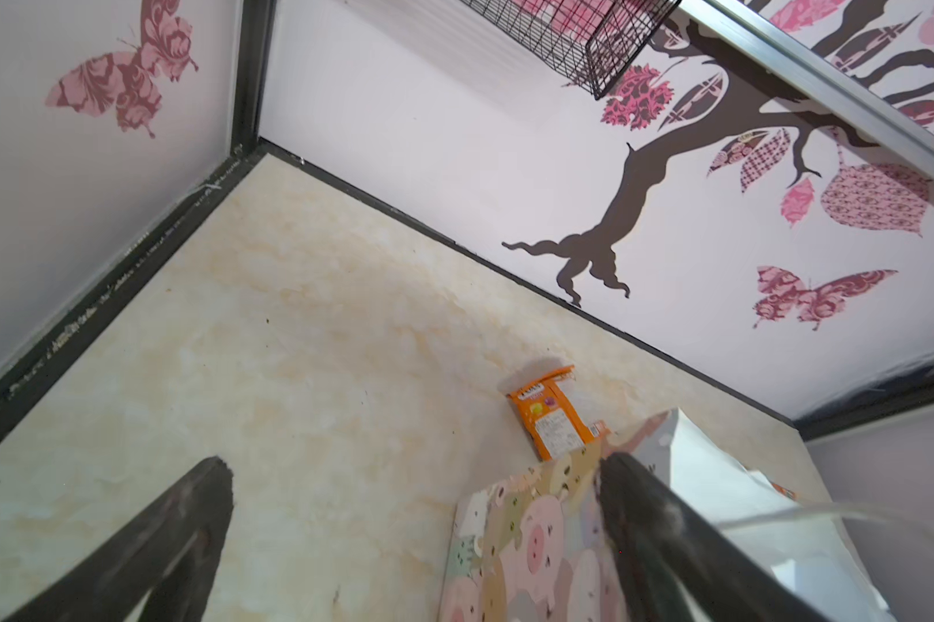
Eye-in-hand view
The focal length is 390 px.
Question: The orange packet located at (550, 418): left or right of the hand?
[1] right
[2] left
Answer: 1

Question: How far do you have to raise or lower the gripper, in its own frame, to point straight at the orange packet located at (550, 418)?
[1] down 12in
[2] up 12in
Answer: 1

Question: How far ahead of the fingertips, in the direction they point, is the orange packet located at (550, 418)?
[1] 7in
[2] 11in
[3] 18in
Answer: 2

